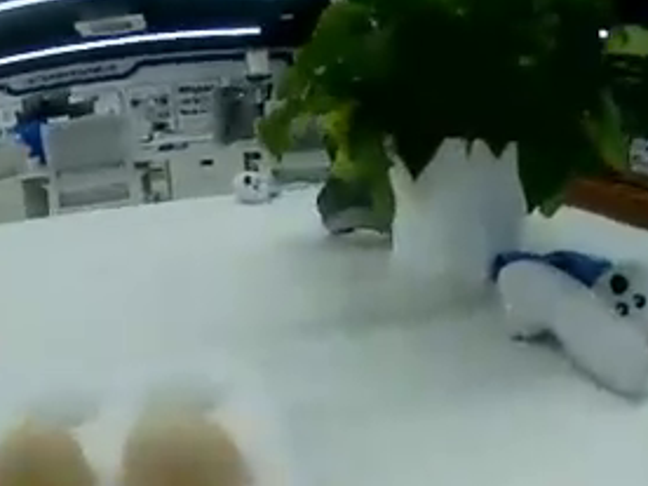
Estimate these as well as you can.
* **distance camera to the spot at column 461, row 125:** 35.2 cm
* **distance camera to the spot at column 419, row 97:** 34.5 cm
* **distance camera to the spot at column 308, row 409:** 24.0 cm
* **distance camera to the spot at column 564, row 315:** 29.5 cm
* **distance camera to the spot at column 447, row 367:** 28.5 cm
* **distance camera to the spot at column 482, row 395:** 25.2 cm
